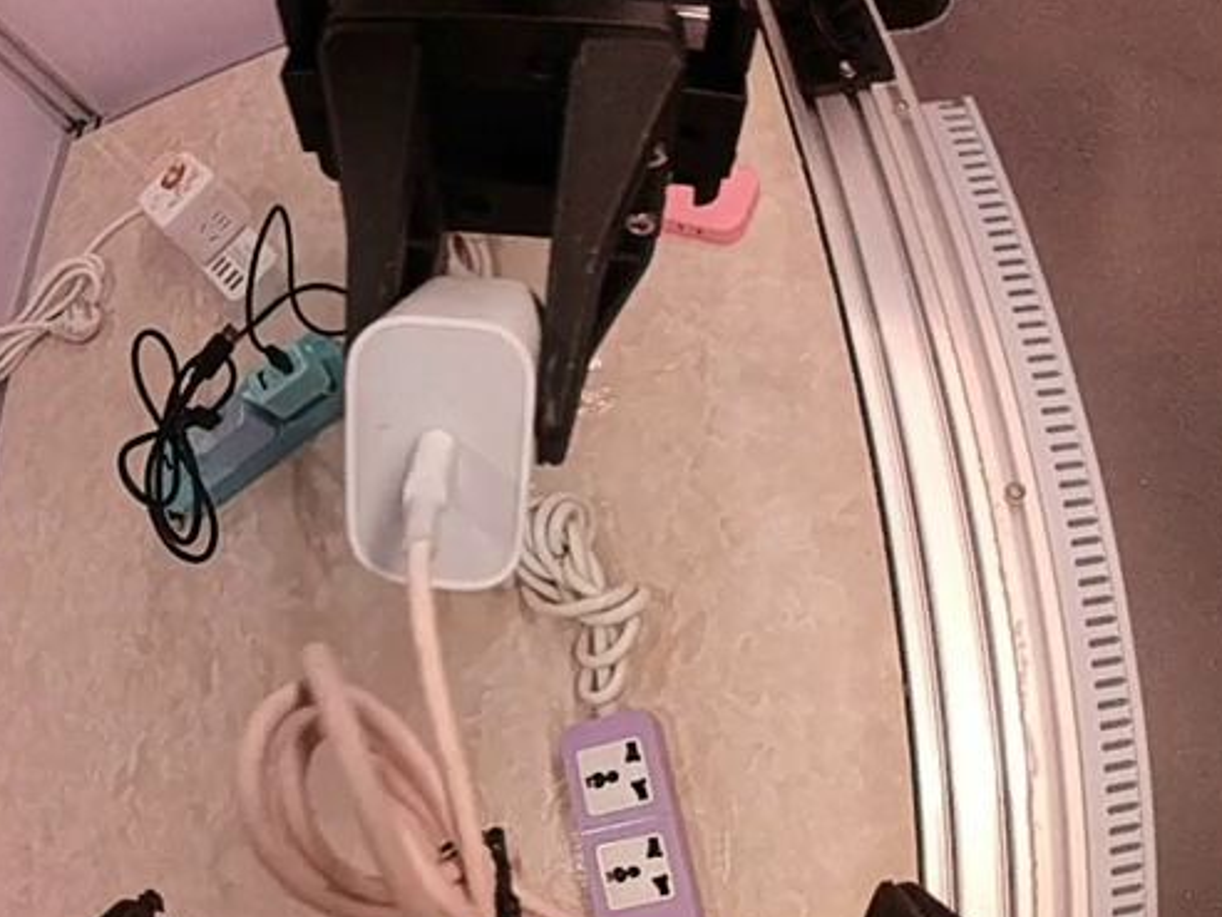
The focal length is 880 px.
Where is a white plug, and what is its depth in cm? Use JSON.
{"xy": [443, 364], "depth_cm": 12.6}
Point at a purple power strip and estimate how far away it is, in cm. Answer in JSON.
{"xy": [614, 759], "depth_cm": 42.5}
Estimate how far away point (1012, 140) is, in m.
0.475
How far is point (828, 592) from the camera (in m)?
0.442
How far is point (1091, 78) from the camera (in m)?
0.464
